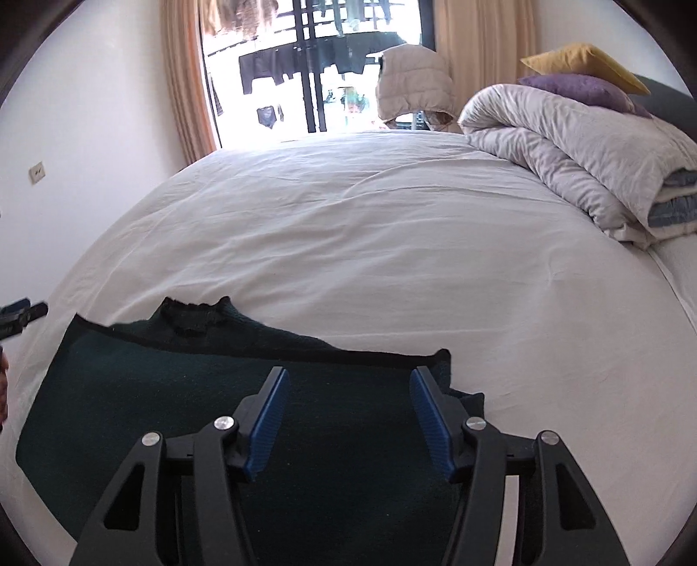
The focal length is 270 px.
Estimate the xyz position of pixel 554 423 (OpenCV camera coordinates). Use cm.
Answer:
(17.5, 10.2, 16.2)

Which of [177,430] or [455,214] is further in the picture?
[455,214]

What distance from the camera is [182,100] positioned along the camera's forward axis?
1337 mm

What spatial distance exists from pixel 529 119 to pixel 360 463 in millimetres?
918

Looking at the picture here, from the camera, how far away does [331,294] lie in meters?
0.284

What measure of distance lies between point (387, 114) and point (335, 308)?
5.880 feet

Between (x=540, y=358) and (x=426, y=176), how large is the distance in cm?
47.0

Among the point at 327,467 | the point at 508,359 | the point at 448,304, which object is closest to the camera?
the point at 327,467

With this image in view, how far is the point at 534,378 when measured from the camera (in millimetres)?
195

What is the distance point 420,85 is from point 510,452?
1.966 metres

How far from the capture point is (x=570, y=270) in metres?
0.294

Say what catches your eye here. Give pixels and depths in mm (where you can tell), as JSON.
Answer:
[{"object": "white bed sheet", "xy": [392, 244], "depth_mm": 345}, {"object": "dark green knit sweater", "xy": [131, 391], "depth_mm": 188}, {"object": "window", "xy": [314, 65]}]

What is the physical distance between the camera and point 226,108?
7.862 ft

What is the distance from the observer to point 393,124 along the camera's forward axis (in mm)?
1578

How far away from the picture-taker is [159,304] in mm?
285

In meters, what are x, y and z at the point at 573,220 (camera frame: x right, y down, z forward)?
(0.486, -0.181, 0.409)

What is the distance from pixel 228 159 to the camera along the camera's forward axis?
0.852 metres

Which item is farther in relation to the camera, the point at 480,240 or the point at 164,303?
the point at 480,240
